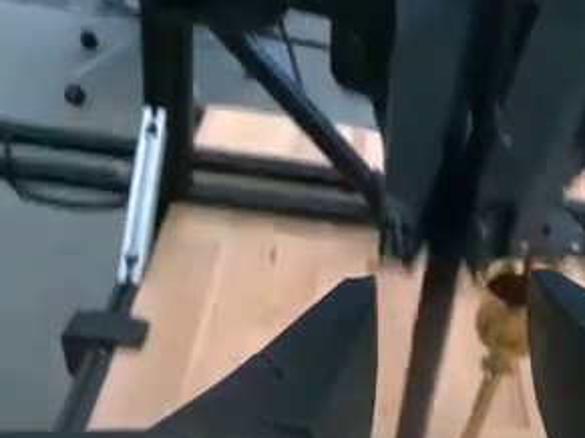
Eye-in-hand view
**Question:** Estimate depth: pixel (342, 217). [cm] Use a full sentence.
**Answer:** From the viewpoint of this photo, pixel (342, 217) is 66.8 cm away.

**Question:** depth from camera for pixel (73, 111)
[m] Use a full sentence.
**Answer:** Pixel (73, 111) has a depth from the camera of 2.140 m.

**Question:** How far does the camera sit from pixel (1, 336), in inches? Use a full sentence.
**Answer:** The range from the camera to pixel (1, 336) is 59.1 in.

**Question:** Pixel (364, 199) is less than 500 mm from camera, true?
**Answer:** no

